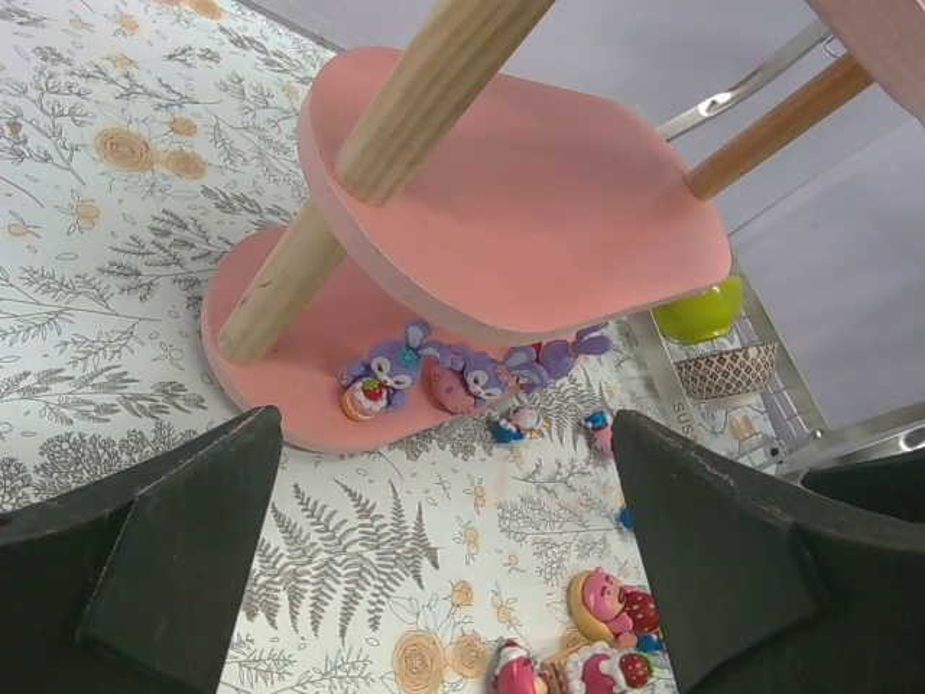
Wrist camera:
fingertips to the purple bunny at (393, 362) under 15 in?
Yes.
